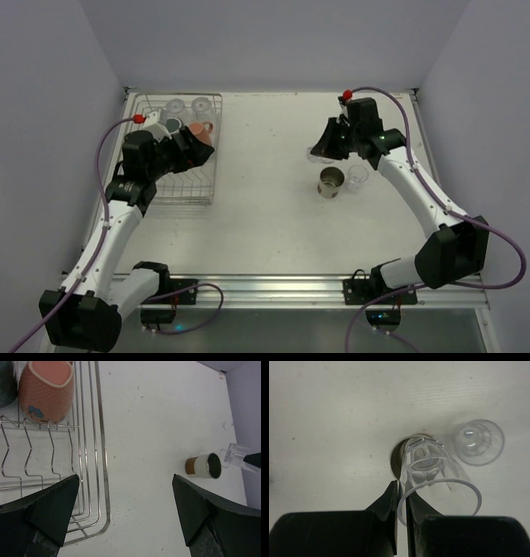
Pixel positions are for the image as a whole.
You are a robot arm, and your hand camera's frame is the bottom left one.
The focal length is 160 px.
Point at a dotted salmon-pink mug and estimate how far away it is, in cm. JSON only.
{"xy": [46, 389], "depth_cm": 20.6}
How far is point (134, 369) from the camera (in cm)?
45.4
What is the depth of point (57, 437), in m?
0.321
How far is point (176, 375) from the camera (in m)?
0.554
